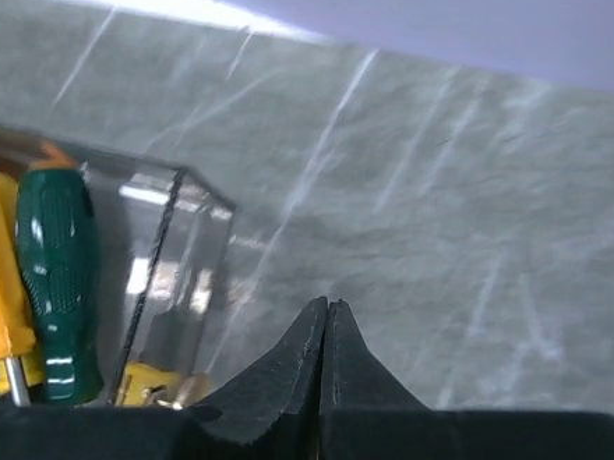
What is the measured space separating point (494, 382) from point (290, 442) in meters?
0.257

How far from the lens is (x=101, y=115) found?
316 millimetres

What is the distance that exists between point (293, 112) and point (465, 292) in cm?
13.3

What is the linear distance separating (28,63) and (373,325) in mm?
245

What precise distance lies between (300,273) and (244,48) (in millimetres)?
130

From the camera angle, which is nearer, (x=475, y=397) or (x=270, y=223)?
(x=475, y=397)

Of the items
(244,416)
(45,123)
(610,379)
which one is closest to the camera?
(244,416)

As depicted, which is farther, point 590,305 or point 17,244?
point 590,305

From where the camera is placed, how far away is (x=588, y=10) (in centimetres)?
24.7

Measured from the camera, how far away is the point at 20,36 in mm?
329

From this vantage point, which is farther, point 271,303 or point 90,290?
point 271,303

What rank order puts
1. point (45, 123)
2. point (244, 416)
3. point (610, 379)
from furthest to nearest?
point (45, 123)
point (610, 379)
point (244, 416)

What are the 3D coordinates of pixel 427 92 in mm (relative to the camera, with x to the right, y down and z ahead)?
(66, -74, 296)

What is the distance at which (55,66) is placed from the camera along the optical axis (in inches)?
12.75

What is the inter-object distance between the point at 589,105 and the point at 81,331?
0.877 ft

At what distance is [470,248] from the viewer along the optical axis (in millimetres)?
281

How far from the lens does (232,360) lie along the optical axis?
11.34 inches

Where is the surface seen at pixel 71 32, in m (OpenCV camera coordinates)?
(-0.134, -0.113, 0.326)

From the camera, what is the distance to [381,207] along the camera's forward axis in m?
0.290

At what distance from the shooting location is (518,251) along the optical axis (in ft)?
0.912

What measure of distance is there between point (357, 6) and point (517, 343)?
197 mm

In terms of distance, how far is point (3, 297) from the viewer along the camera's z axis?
19.3cm

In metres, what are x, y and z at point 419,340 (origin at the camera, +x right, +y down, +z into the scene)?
(0.058, 0.057, 0.278)
